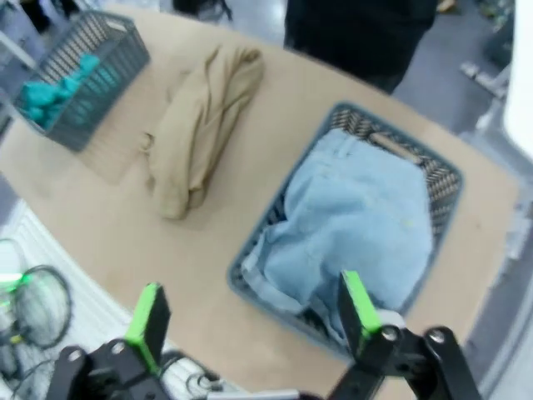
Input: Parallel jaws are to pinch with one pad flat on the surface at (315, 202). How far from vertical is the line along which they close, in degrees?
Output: 22
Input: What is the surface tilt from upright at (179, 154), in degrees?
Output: 83
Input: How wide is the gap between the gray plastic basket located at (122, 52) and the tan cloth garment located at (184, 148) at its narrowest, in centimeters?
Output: 12.5
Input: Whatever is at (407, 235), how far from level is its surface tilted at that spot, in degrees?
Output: 13
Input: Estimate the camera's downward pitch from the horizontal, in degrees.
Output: 75
